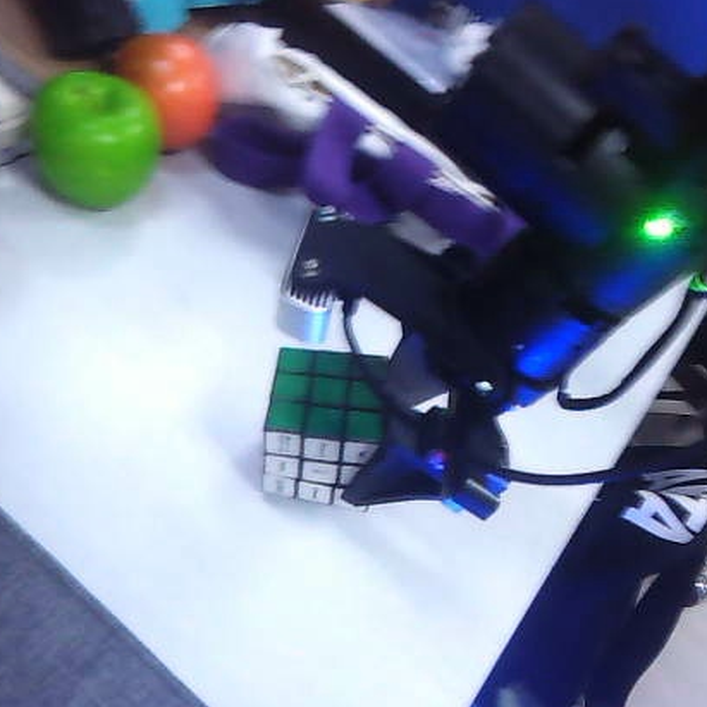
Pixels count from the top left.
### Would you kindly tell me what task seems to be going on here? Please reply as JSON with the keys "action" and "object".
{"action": "grasping", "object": "puzzle cube"}

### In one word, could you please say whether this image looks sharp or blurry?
Blurry

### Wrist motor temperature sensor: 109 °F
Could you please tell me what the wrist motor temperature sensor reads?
109 °F

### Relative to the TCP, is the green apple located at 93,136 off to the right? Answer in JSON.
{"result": false}

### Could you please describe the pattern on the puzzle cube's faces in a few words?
Grid of squares with dark lines

